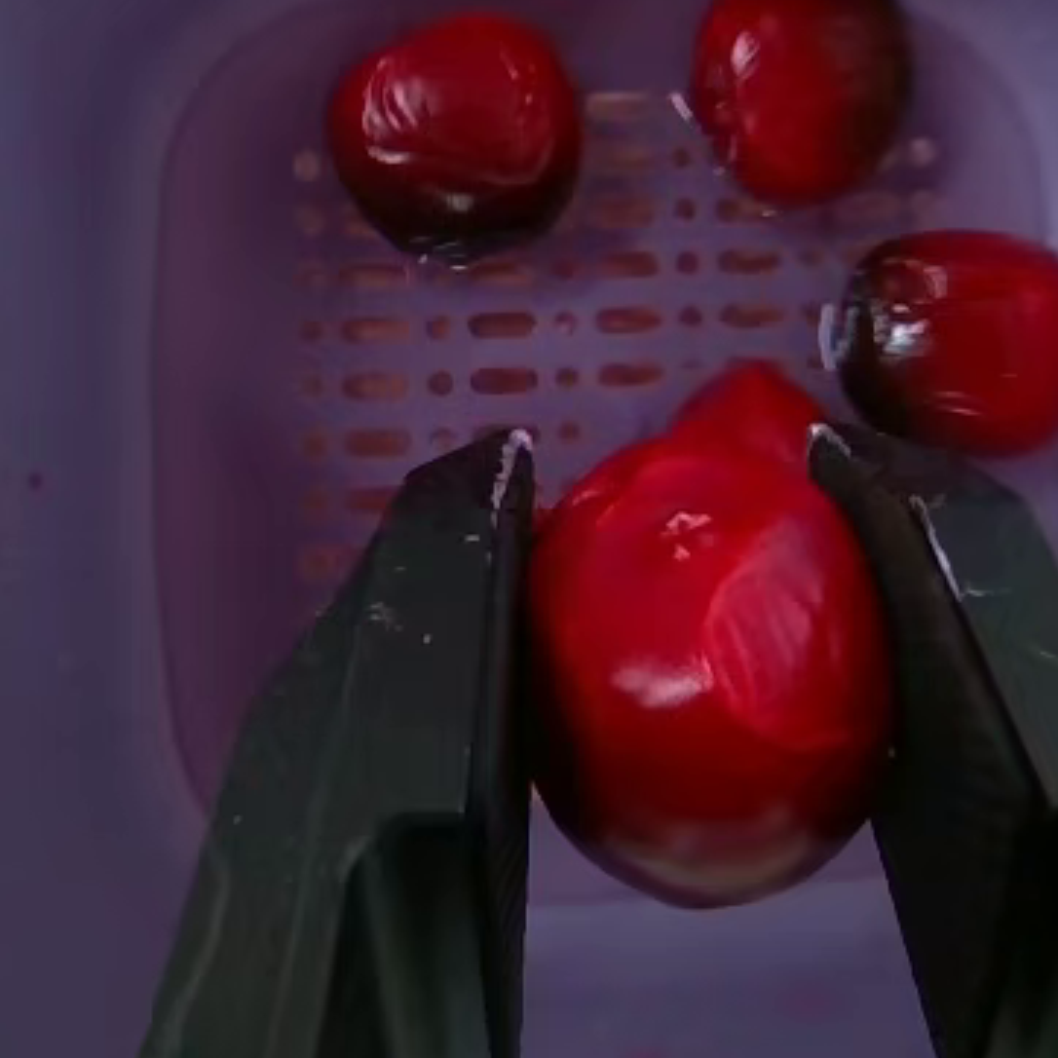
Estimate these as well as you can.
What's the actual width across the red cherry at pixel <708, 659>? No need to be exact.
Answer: About 2 centimetres across.
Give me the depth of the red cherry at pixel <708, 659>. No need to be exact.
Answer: About 7 centimetres.
